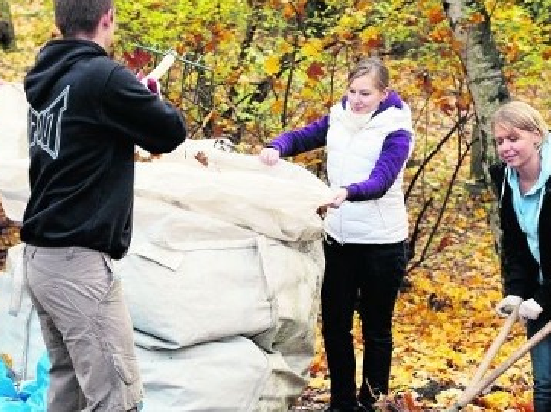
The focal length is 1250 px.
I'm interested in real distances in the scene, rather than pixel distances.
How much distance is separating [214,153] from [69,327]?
1860mm

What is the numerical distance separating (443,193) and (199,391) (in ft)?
25.3

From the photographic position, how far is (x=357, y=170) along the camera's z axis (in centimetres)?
571

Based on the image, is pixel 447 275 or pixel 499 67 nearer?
pixel 499 67

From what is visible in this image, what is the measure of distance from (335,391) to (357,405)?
0.43ft

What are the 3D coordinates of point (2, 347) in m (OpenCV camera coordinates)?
(-1.28, 0.66, 5.91)

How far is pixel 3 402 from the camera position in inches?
202

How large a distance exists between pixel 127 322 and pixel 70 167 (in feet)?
1.77

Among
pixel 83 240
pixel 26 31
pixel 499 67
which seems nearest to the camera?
pixel 83 240

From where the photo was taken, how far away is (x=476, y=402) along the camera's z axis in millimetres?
7143

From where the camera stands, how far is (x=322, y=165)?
30.1 feet

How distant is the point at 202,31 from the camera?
8.74 meters

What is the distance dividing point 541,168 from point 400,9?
13.6ft

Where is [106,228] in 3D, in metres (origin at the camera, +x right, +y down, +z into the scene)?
(-0.53, 0.07, 3.96)

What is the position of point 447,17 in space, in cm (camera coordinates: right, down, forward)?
(109, -119, 788)

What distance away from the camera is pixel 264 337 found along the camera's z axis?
5.44m

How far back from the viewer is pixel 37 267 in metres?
3.99

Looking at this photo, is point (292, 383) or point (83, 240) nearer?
point (83, 240)

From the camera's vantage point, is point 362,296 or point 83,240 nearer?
point 83,240

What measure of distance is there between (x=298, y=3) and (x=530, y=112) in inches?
148

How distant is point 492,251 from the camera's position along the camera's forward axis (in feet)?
40.0

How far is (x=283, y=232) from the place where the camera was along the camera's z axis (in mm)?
5442

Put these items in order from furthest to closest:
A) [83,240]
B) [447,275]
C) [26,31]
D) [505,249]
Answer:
[26,31], [447,275], [505,249], [83,240]
